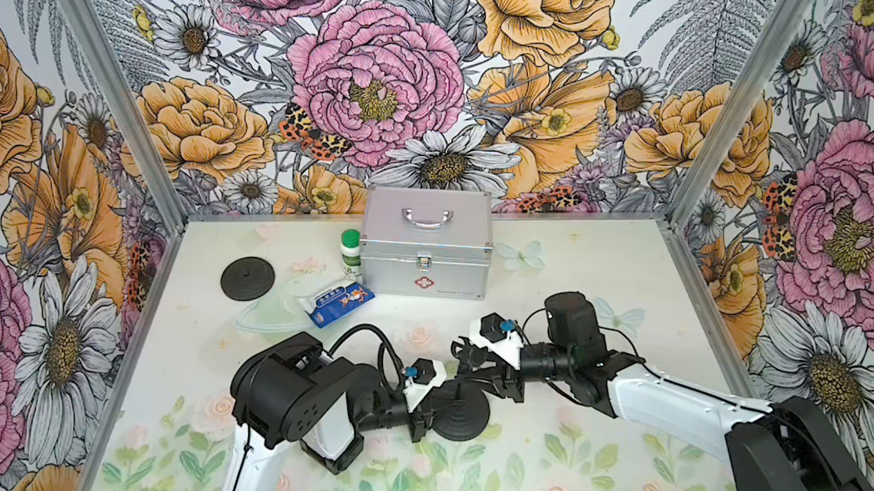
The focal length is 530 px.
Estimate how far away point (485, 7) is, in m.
0.908
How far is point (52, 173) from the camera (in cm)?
83.6
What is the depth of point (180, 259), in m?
1.164
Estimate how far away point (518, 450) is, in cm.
88.5
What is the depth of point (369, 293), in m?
1.073
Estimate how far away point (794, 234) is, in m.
0.908
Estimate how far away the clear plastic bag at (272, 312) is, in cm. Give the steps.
Actual span ≈ 14.5 cm
Edges: (238, 312), (307, 312)
Apparent span = 307 - 238 = 69 px
Distance = focal length × actual span / apparent span = 530 × 14.5 / 69 = 111.4 cm
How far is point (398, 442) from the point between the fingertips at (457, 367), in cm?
18.1
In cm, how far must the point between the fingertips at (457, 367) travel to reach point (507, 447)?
18.2
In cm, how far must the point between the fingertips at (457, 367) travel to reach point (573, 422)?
25.5
